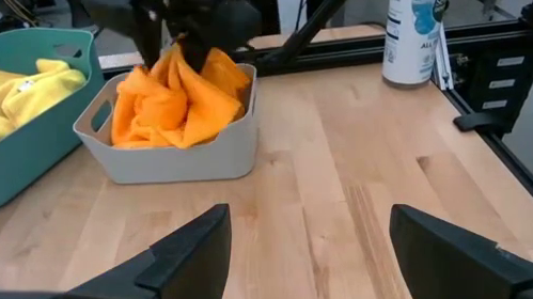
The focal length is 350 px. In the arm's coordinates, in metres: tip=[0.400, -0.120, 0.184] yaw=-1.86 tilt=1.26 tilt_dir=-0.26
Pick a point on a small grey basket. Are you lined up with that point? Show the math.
Small grey basket: pixel (183, 155)
Spot straight below the gripper: below the image
Gap right in the image: about -0.127 m
Gap up in the image: about 0.225 m
Image right, in the arm's axes = (cos(yaw), sin(yaw)) = (cos(-1.86), sin(-1.86)) = (-0.285, -0.958)
Image up, in the arm's axes = (-sin(yaw), cos(yaw)) = (0.958, -0.285)
Move = gap right * image right + gap up * image up = -0.127 * (-0.285, -0.958) + 0.225 * (0.958, -0.285) = (0.252, 0.058) m
Target = tip + move = (0.400, -0.120) + (0.252, 0.058) = (0.652, -0.062) m
Length of the move = sqrt(0.252^2 + 0.058^2) = 0.259 m
Lined up (within 0.02 m)? 0.259 >= 0.02, so no
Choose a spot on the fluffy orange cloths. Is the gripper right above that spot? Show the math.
Fluffy orange cloths: pixel (174, 96)
Spot straight below the gripper: below the image
Gap right in the image: about -0.130 m
Gap up in the image: about 0.260 m
Image right, in the arm's axes = (cos(yaw), sin(yaw)) = (cos(-1.86), sin(-1.86)) = (-0.285, -0.958)
Image up, in the arm's axes = (-sin(yaw), cos(yaw)) = (0.958, -0.285)
Move = gap right * image right + gap up * image up = -0.130 * (-0.285, -0.958) + 0.260 * (0.958, -0.285) = (0.286, 0.050) m
Target = tip + move = (0.400, -0.120) + (0.286, 0.050) = (0.686, -0.070) m
Length of the move = sqrt(0.286^2 + 0.050^2) = 0.290 m
Lined up (within 0.02 m)? 0.290 >= 0.02, so no
